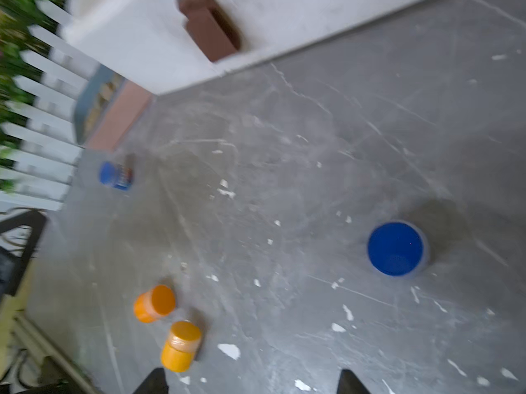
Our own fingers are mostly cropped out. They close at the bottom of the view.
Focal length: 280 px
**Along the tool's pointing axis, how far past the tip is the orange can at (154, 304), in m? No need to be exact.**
0.17

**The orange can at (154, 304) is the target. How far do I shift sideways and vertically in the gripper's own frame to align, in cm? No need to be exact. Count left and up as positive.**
(+10, -12)

